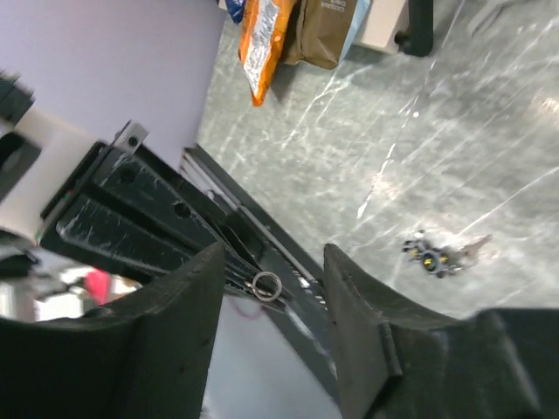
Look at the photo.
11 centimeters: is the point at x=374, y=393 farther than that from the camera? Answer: No.
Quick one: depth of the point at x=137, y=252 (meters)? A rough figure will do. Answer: 0.18 meters.
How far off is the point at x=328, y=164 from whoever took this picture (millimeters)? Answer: 512 millimeters.
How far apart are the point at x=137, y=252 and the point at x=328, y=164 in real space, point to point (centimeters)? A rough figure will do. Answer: 37 centimeters.
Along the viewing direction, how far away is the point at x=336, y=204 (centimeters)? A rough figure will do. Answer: 50 centimeters.
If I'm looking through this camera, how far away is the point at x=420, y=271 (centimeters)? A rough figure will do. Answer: 41 centimeters.
